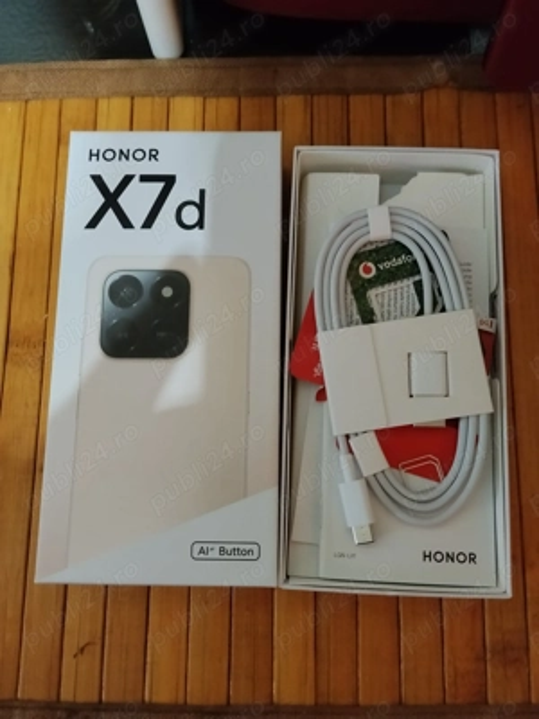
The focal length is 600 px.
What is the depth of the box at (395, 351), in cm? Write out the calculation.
Edges: (395, 146), (395, 595)
True size: about 19.0 cm
Apparent size = 595 - 146 = 449 px
Depth = focal length * true size / apparent size = 600 * 19.0 / 449 = 25.4 cm
